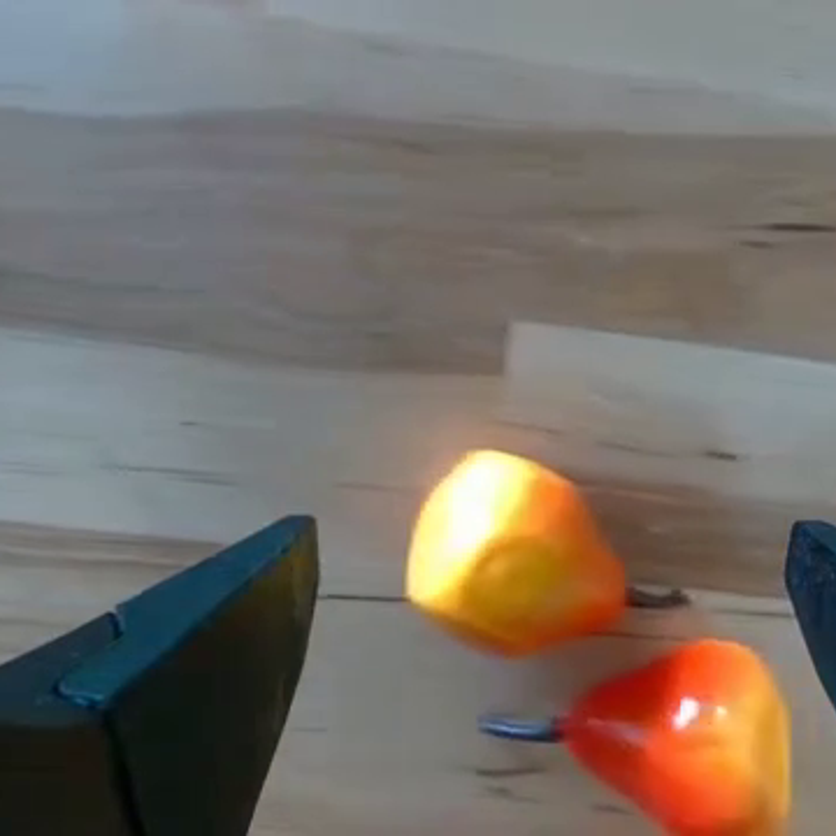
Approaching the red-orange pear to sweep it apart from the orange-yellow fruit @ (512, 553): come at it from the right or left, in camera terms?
left
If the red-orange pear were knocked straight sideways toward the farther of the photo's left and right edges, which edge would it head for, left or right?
left
